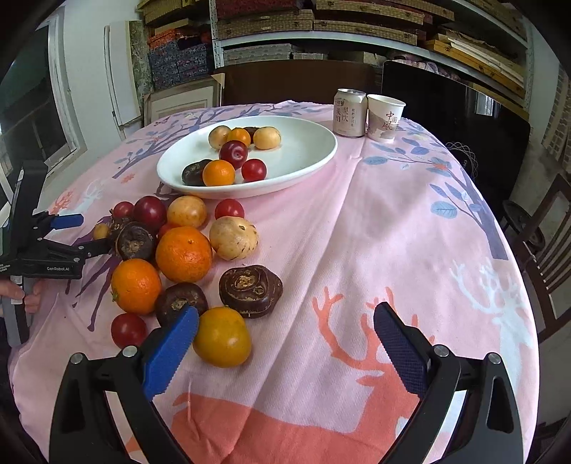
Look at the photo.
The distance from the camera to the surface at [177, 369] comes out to 0.120 metres.
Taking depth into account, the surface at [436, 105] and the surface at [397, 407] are 1.194 metres apart.
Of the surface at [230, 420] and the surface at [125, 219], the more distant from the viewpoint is the surface at [125, 219].
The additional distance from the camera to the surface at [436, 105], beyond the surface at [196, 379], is 0.606 metres.
